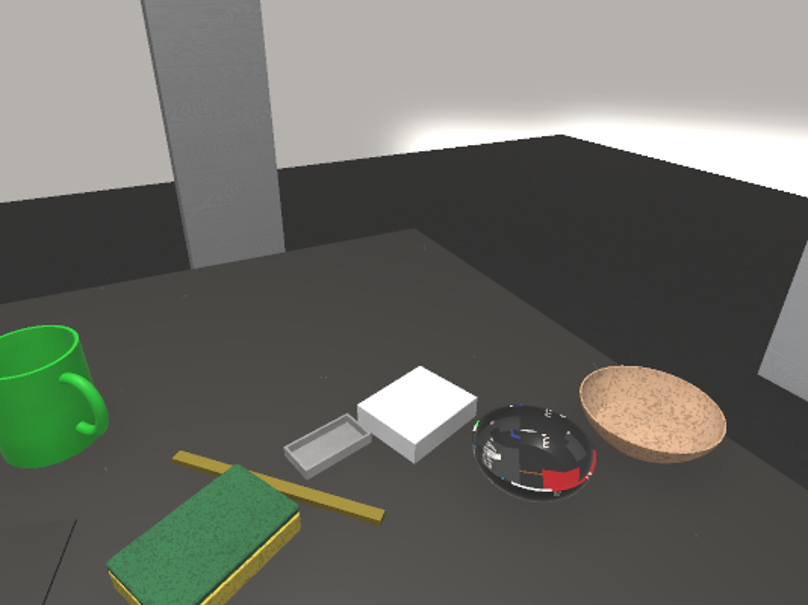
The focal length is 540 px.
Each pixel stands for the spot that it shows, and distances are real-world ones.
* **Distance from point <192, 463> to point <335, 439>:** 12 centimetres
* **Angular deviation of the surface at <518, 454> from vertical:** 90 deg
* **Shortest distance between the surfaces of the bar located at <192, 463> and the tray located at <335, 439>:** 1 centimetre
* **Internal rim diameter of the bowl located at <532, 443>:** 9 centimetres
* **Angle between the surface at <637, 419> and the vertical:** 90 deg
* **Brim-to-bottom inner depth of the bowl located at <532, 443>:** 3 centimetres
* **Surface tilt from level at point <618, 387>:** 52 deg
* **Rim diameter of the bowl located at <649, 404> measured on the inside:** 11 centimetres
